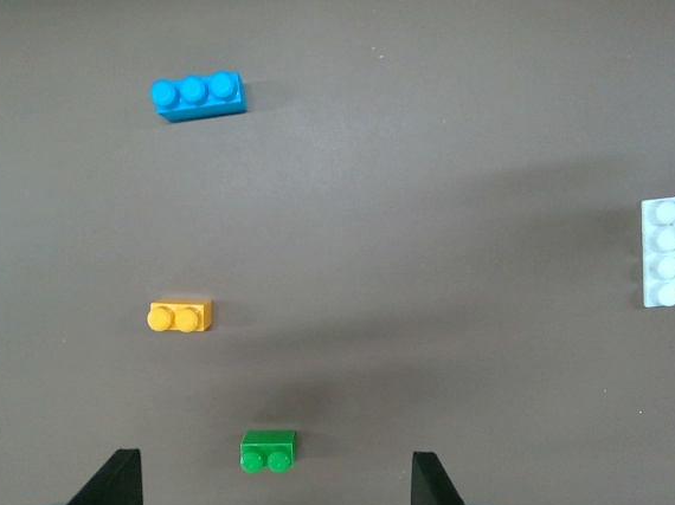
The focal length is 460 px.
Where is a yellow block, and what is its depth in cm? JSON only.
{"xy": [187, 316], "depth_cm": 51.7}
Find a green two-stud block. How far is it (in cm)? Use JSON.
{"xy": [269, 448], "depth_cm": 54.5}
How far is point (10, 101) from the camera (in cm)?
53.2
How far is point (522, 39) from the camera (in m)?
0.505
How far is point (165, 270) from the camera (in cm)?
55.8
